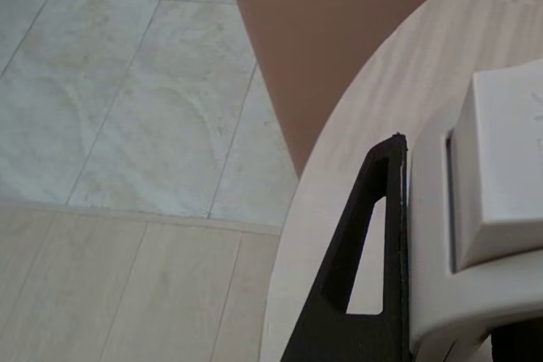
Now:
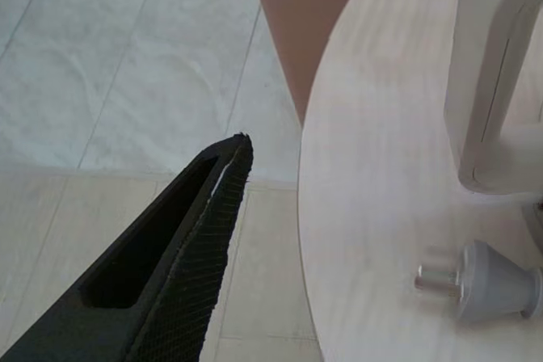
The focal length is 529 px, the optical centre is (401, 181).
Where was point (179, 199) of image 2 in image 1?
on the gripper
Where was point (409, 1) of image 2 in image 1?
[407, 114]
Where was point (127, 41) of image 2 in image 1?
[125, 71]
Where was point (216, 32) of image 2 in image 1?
[217, 66]
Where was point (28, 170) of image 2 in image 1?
[14, 205]
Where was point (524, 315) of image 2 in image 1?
out of view
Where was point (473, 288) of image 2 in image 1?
out of view
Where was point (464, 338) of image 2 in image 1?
out of view
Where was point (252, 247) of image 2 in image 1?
[241, 298]
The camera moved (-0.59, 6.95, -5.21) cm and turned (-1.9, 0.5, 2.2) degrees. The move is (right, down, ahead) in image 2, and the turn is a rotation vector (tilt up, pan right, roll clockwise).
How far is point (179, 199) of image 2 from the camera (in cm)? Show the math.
Match in image 1: it moves with the camera, so can't triangulate
Depth ≈ 10.4 cm
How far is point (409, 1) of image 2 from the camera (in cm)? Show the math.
Match in image 1: (407, 114)
Lens distortion: small
With the camera's turn undone = (407, 114) rotated by (1.9, -0.5, -2.2) degrees = (399, 96)
Disparity in y = 96 - 1 = 95 px
Pixels from centre = 96 - 181 = -85 px
Depth = (focal length × move down - pixels from centre × move ahead) / disparity = (529 × 6.95 - (-85) × (-5.21)) / 95 = (3676.55 - 442.85) / 95 = 3233.7 / 95 = 34.0 cm
